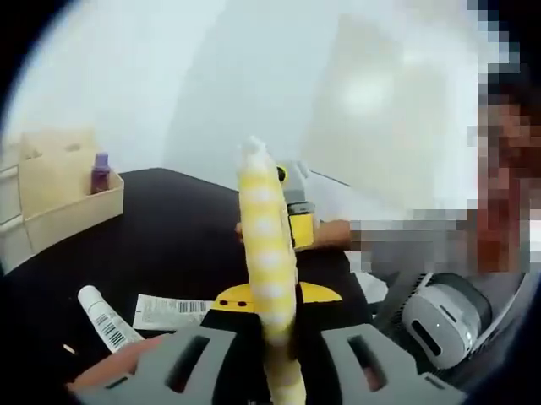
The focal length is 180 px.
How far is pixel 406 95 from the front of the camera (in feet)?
1.456

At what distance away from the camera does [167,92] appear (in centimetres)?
47.2

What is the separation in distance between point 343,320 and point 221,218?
0.355 m

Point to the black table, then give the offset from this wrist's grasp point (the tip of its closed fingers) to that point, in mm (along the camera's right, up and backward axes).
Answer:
(177, 245), offset (-148, -15, -122)

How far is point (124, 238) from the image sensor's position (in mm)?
199

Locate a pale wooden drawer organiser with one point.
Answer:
(59, 202)

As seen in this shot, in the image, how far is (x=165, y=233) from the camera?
259mm

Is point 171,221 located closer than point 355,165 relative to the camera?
Yes

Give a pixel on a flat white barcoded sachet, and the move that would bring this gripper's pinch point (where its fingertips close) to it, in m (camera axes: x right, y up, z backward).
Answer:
(172, 311), offset (-0.095, -0.054, -0.003)

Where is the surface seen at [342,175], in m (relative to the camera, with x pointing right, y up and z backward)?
(0.229, 0.091, -0.567)

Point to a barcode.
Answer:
(101, 317)

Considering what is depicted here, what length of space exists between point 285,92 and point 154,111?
457 mm

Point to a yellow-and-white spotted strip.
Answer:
(268, 278)

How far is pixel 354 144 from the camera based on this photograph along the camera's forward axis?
53.2 cm

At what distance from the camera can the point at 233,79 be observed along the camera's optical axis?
0.513 metres

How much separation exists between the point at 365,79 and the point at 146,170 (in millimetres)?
844

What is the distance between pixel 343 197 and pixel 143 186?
623mm

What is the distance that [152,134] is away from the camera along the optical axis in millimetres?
501

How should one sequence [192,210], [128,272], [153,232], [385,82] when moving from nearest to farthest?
[128,272] < [153,232] < [192,210] < [385,82]

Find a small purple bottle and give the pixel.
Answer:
[101,172]

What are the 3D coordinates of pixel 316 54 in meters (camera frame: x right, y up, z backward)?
(0.148, 0.520, -0.454)

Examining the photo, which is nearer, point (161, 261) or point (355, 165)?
point (161, 261)

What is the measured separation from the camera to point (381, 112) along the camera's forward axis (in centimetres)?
48.4
